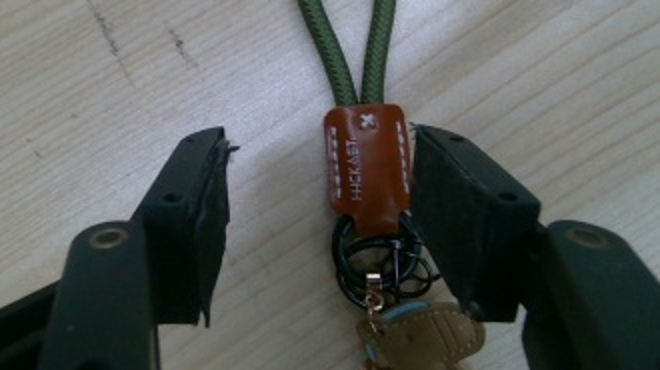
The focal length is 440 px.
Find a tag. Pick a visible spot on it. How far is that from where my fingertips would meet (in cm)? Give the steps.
Where the fingertips would meet: at (313, 165), depth ≈ 11.4 cm
Tag: at (369, 161), depth ≈ 12.8 cm
Forward = object depth - fingertip depth = 12.8 - 11.4 = 1.4 cm
Right of the fingertips ≈ 1.8 cm
Down from the fingertips ≈ 0.0 cm
Distance = √(forward² + right² + down²) = √(1.4² + 1.8² + 0.0²) = 2.3 cm
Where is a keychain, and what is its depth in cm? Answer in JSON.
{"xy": [419, 335], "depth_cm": 12.5}
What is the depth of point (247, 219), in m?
0.14
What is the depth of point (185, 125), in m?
0.15
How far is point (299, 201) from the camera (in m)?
0.14
